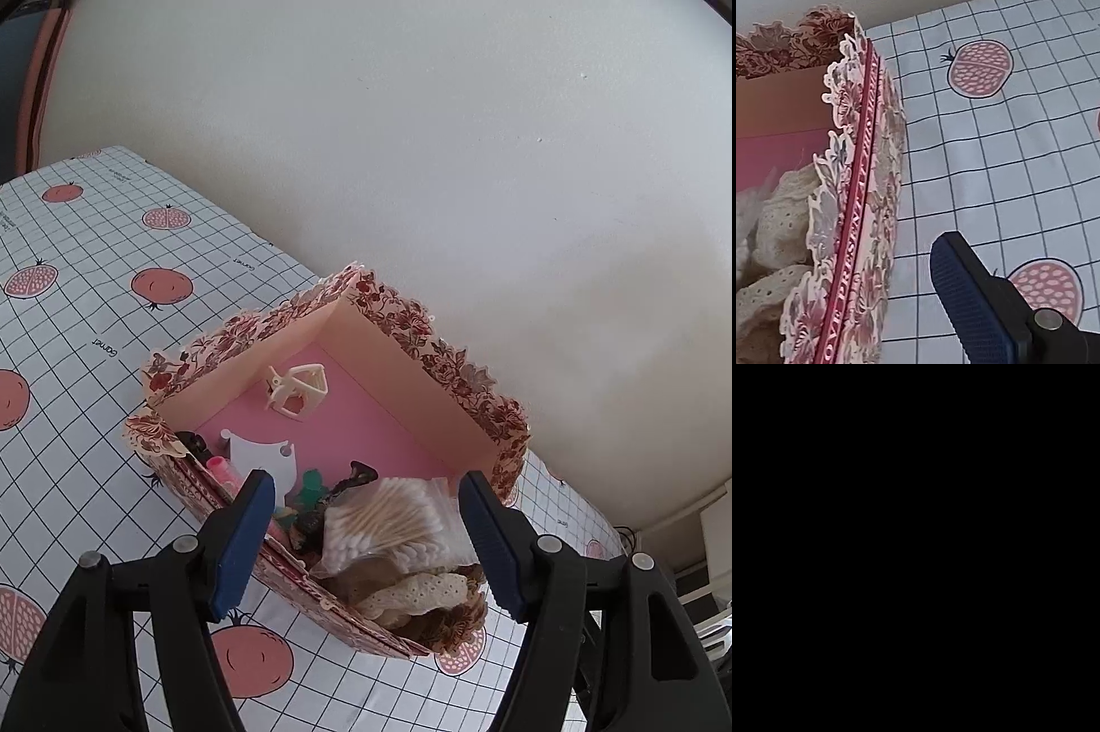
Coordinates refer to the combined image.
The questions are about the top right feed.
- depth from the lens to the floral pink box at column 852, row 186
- 20.9 cm
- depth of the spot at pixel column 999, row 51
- 33.6 cm
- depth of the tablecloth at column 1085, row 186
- 25.9 cm
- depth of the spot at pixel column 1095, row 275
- 22.8 cm
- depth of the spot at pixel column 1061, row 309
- 22.2 cm
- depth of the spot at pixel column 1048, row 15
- 34.7 cm
